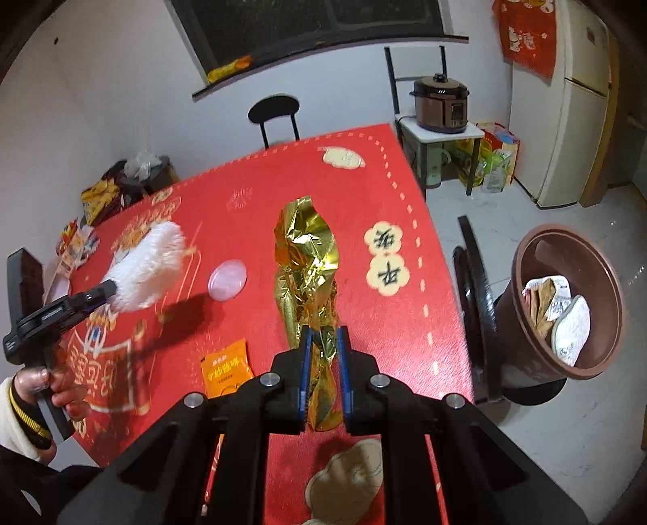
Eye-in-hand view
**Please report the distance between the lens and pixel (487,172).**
about 114 centimetres

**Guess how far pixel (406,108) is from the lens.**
about 119 centimetres

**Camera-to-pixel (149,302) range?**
about 23 centimetres

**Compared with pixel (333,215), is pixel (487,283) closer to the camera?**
yes

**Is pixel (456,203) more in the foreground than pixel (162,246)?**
no

